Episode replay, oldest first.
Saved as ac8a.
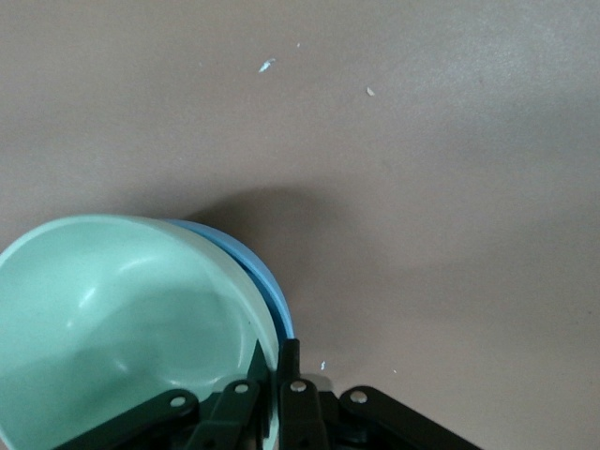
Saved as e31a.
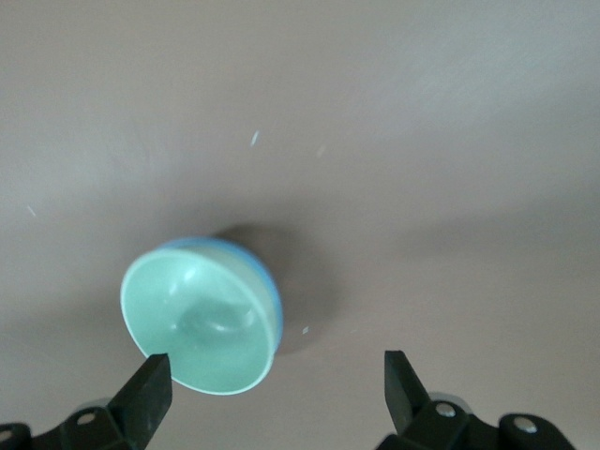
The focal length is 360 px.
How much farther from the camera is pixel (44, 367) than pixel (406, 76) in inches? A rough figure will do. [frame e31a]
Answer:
Approximately 4 in.
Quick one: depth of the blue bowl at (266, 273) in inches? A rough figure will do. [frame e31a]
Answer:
Approximately 12 in.
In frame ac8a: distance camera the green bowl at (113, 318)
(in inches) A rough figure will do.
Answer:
Estimated at 7 in.
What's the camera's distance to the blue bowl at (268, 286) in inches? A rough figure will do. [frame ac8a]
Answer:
7 in, roughly.
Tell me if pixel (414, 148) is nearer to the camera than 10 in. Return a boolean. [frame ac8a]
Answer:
True
